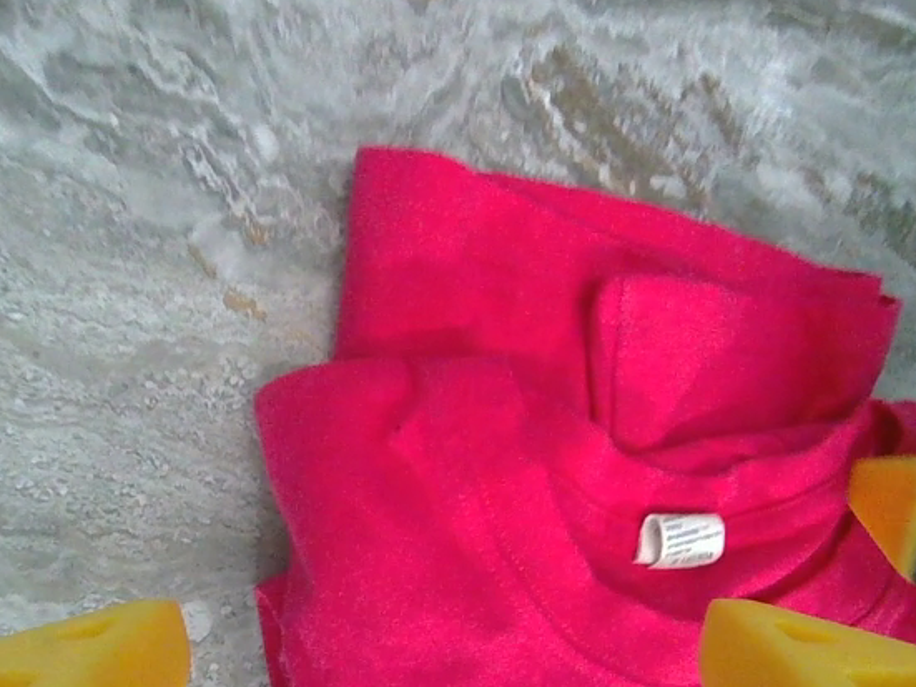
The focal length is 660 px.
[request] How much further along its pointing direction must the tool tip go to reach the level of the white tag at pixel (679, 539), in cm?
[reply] 8.9 cm
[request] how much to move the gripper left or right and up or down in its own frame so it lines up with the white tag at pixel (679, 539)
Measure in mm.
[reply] Right: 71 mm / down: 53 mm
